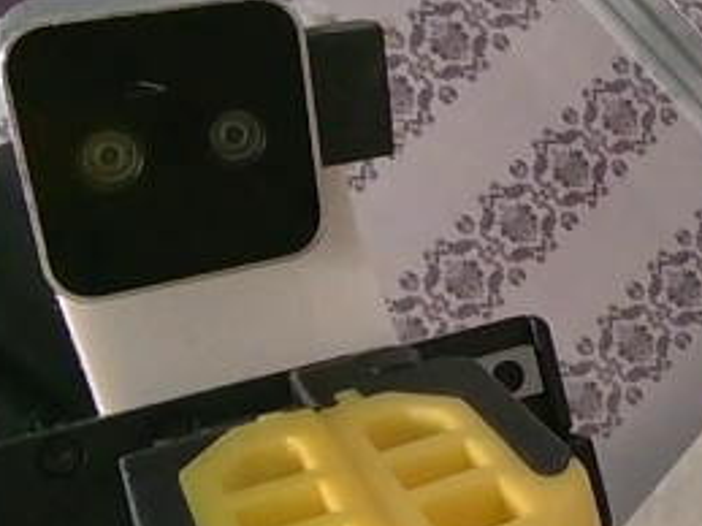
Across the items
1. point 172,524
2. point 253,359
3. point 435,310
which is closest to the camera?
point 172,524

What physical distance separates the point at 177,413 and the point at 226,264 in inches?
0.96

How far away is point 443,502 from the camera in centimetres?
12.7

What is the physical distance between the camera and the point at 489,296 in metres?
0.805

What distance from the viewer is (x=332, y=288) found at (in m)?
0.184

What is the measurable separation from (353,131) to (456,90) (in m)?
0.640

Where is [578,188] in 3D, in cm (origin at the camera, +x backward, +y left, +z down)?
(-81.3, -17.7, -5.8)

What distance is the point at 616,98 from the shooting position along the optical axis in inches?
32.14

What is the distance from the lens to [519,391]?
0.190 m

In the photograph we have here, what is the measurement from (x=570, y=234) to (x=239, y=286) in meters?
0.660

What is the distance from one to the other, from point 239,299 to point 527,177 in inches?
25.60

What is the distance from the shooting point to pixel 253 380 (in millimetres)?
179

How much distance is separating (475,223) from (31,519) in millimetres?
658

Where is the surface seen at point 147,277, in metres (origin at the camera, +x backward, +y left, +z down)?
(-0.175, 0.031, 0.002)

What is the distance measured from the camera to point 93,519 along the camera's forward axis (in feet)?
0.544

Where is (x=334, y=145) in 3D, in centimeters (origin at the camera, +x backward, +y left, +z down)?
(-17.6, 0.2, -1.9)

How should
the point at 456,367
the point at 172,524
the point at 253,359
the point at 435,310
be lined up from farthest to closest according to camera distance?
the point at 435,310 → the point at 253,359 → the point at 456,367 → the point at 172,524

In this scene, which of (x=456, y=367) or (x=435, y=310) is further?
(x=435, y=310)

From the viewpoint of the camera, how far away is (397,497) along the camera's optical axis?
0.129 metres

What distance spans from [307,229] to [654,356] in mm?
690

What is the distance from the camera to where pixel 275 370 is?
184mm

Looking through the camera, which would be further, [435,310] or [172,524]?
[435,310]
